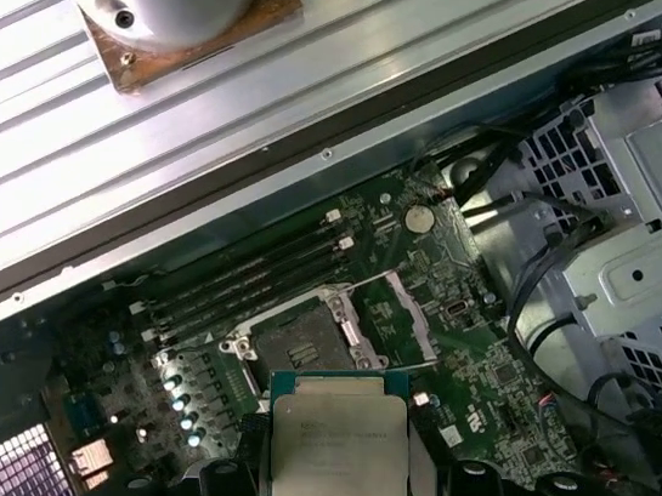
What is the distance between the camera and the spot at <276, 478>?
Roughly 14.9 cm.
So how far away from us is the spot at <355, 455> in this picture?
Somewhere near 15.0 cm.
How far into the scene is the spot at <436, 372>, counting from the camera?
About 33.8 cm from the camera.
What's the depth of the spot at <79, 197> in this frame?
That's 36.2 cm.
